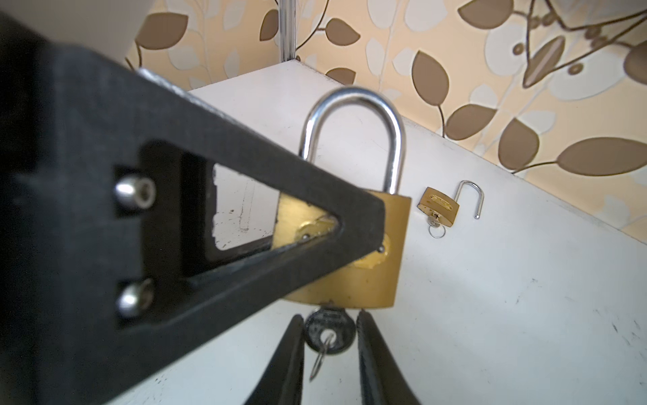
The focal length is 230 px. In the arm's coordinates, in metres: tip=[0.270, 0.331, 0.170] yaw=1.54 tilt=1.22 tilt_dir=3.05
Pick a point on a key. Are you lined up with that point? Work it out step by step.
Key: pixel (329, 332)
Where the gripper would land, going straight down: (329, 326)
Gap right in the picture ≈ -0.001 m
Gap up in the picture ≈ -0.004 m
Picture right, in the arm's axes = (cos(yaw), sin(yaw)) = (cos(1.54), sin(1.54)) = (0.031, 1.000)
Picture up, in the arm's axes = (-sin(yaw), cos(yaw)) = (-1.000, 0.031)
Move = gap right × picture right + gap up × picture up = -0.001 × (0.031, 1.000) + (-0.004) × (-1.000, 0.031) = (0.004, -0.001) m
New position = tip + move = (0.270, 0.331) + (0.004, -0.001) = (0.274, 0.330) m
Length of the move = √(0.004² + (-0.001)²) = 0.004 m
Lined up (within 0.02 m)? 0.004 < 0.02, so yes
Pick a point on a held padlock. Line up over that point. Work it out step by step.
Held padlock: pixel (381, 267)
Where the gripper would land, going straight down: (329, 326)
Gap right in the picture ≈ 0.014 m
Gap up in the picture ≈ 0.009 m
Picture right, in the arm's axes = (cos(yaw), sin(yaw)) = (cos(1.54), sin(1.54)) = (0.031, 1.000)
Picture up, in the arm's axes = (-sin(yaw), cos(yaw)) = (-1.000, 0.031)
Move = gap right × picture right + gap up × picture up = 0.014 × (0.031, 1.000) + 0.009 × (-1.000, 0.031) = (-0.009, 0.014) m
New position = tip + move = (0.270, 0.331) + (-0.009, 0.014) = (0.261, 0.345) m
Length of the move = √((-0.009)² + 0.014²) = 0.017 m
Lined up before the move (within 0.02 m)? 0.017 < 0.02, so yes
